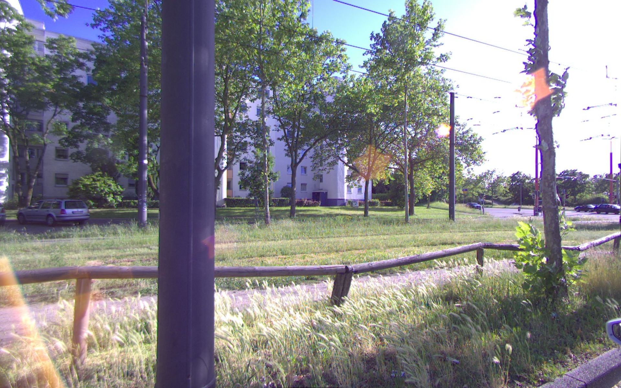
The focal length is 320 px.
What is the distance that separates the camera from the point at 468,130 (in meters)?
32.0

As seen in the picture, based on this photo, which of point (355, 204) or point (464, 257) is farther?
point (355, 204)

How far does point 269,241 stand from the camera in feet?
33.1

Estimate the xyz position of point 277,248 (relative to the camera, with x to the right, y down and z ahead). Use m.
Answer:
(-0.93, 1.34, 8.52)

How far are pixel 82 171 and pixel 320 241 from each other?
37.5 metres

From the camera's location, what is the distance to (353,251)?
8243 mm

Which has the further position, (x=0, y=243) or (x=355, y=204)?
(x=355, y=204)

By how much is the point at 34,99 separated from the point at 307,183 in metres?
35.8

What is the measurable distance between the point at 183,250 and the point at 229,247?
1.10m

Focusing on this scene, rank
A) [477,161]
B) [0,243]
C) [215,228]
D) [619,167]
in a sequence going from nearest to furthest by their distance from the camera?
[0,243] < [215,228] < [619,167] < [477,161]

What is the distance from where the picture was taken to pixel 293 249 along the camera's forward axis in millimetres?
8500

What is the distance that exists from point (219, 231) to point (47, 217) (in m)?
12.8

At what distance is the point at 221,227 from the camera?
38.3ft

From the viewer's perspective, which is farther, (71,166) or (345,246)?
(71,166)

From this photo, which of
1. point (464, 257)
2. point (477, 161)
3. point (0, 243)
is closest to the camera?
point (464, 257)

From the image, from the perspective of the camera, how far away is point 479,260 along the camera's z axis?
7571mm

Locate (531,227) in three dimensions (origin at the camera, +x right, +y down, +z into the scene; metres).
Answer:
(3.03, 0.41, 4.41)

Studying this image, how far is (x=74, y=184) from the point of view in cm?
3143

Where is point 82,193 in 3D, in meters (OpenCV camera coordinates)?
(-25.94, -0.26, 35.88)

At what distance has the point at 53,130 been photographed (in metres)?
34.4

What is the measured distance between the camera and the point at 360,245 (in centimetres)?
932

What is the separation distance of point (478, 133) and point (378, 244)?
27.6 m

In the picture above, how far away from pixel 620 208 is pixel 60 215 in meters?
36.9
